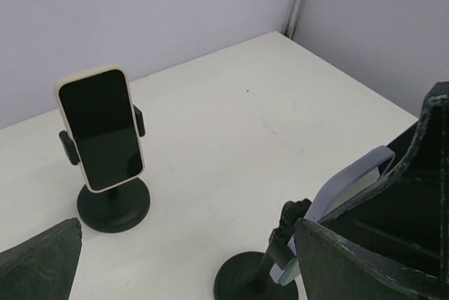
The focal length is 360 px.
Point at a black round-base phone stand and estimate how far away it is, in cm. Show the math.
Position in the image: (113, 211)
Endpoints: (79, 212), (150, 202)
Apparent size = sqrt((150 - 79)^2 + (212 - 202)^2) = 72 px
Real size: about 10.8 cm
Depth = focal length * real size / apparent size = 360 * 10.8 / 72 = 54.0 cm
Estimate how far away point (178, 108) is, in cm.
71.9
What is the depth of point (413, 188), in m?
0.165
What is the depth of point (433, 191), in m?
0.159
